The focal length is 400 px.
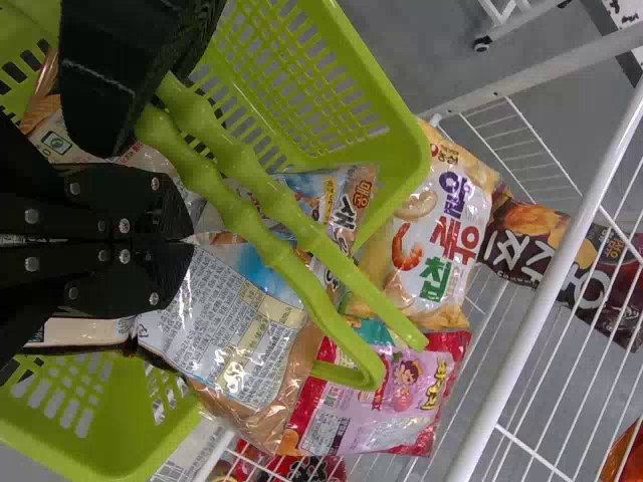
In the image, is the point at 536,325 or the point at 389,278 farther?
the point at 389,278

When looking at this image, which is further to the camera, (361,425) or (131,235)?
(361,425)

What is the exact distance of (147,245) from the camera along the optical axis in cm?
14.1

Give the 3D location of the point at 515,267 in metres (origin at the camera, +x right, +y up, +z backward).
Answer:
(0.279, -0.043, -0.579)

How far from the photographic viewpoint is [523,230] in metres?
0.595

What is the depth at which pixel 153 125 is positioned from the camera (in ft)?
0.398

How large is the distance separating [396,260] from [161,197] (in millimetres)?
382

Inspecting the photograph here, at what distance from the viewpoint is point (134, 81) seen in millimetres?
94

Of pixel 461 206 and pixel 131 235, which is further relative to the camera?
pixel 461 206

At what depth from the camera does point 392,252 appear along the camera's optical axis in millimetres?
499

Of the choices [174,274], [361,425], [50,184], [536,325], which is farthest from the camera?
[361,425]

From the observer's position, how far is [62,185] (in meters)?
0.107

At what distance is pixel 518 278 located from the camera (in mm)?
581

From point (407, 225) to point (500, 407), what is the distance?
306mm

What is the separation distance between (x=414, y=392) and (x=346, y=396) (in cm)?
11.3

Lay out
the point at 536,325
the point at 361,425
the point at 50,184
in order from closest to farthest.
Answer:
the point at 50,184 → the point at 536,325 → the point at 361,425

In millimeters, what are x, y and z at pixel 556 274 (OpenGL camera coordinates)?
(151, -24, -258)

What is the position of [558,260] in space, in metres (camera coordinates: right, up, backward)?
(0.156, -0.015, -0.264)

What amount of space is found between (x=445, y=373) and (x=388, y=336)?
0.348 feet

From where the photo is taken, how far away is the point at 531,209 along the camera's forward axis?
63.0cm

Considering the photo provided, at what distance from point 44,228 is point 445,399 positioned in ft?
1.804

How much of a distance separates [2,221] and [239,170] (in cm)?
6.5

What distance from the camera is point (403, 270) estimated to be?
0.493m
